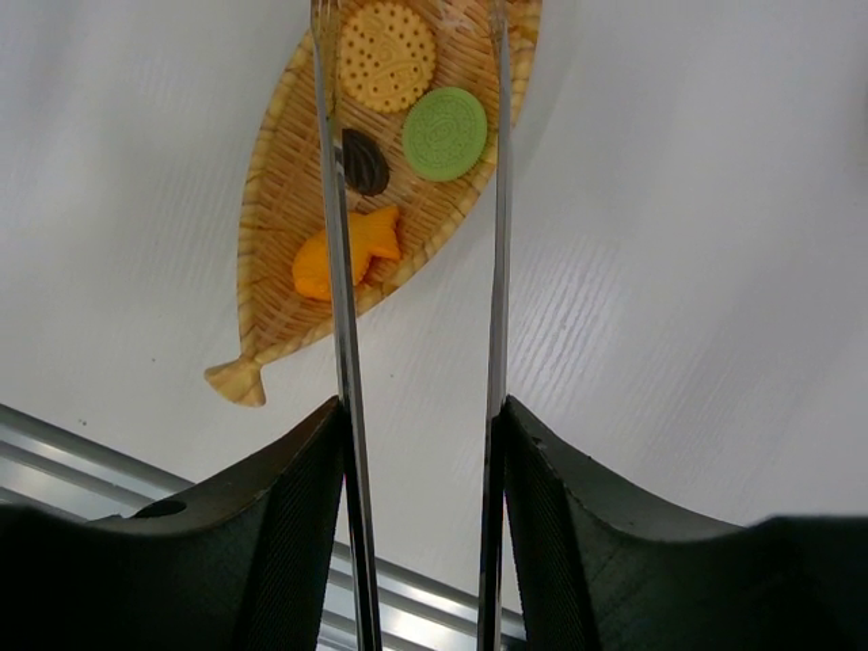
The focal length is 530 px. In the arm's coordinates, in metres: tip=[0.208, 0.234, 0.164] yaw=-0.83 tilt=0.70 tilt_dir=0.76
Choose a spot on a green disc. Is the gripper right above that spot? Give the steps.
Green disc: at (444, 128)
Going straight down, the gripper lands at: (428, 320)
Error right in the image ≈ 0.007 m
Error up in the image ≈ 0.098 m
Image right, in the arm's axes = (cos(yaw), sin(yaw)) = (cos(-0.83), sin(-0.83)) = (0.675, -0.738)
Image up, in the arm's axes = (-sin(yaw), cos(yaw)) = (0.738, 0.675)
Move = error right × image right + error up × image up = 0.007 × (0.675, -0.738) + 0.098 × (0.738, 0.675) = (0.077, 0.061) m
Goal = tip + move = (0.208, 0.234) + (0.077, 0.061) = (0.285, 0.295) m
Distance to move = √(0.077² + 0.061²) = 0.098 m
Lined up (within 0.02 m)? 0.098 ≥ 0.02, so no
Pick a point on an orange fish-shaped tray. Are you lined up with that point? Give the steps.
Orange fish-shaped tray: at (281, 209)
Going straight down, the gripper lands at: (428, 320)
Error right in the image ≈ -0.074 m
Error up in the image ≈ 0.060 m
Image right, in the arm's axes = (cos(yaw), sin(yaw)) = (cos(-0.83), sin(-0.83)) = (0.675, -0.738)
Image up, in the arm's axes = (-sin(yaw), cos(yaw)) = (0.738, 0.675)
Move = error right × image right + error up × image up = -0.074 × (0.675, -0.738) + 0.060 × (0.738, 0.675) = (-0.006, 0.095) m
Goal = tip + move = (0.208, 0.234) + (-0.006, 0.095) = (0.202, 0.329) m
Distance to move = √((-0.006)² + 0.095²) = 0.095 m
Lined up (within 0.02 m)? 0.095 ≥ 0.02, so no
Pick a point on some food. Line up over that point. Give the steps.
Food: at (387, 44)
Going straight down, the gripper lands at: (428, 320)
Error right in the image ≈ -0.020 m
Error up in the image ≈ 0.134 m
Image right, in the arm's axes = (cos(yaw), sin(yaw)) = (cos(-0.83), sin(-0.83)) = (0.675, -0.738)
Image up, in the arm's axes = (-sin(yaw), cos(yaw)) = (0.738, 0.675)
Move = error right × image right + error up × image up = -0.020 × (0.675, -0.738) + 0.134 × (0.738, 0.675) = (0.085, 0.105) m
Goal = tip + move = (0.208, 0.234) + (0.085, 0.105) = (0.293, 0.339) m
Distance to move = √(0.085² + 0.105²) = 0.135 m
Lined up to begin with (within 0.02 m)? 0.135 ≥ 0.02, so no
